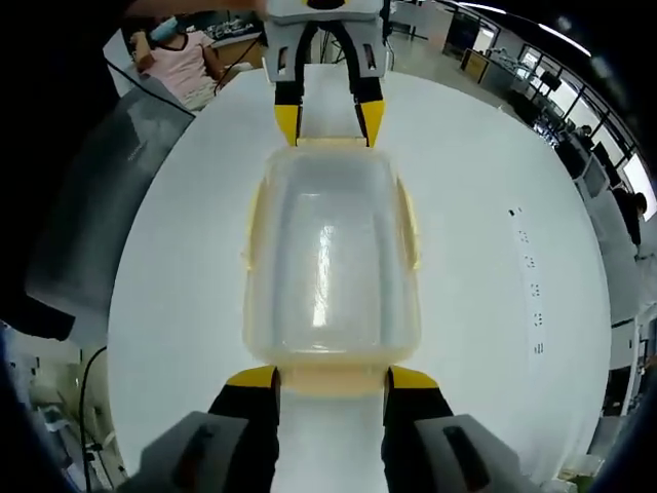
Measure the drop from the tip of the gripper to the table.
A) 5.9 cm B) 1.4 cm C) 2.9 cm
A
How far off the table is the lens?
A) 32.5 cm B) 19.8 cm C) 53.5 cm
B
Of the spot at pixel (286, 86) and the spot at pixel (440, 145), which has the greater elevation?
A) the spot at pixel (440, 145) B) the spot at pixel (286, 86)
B
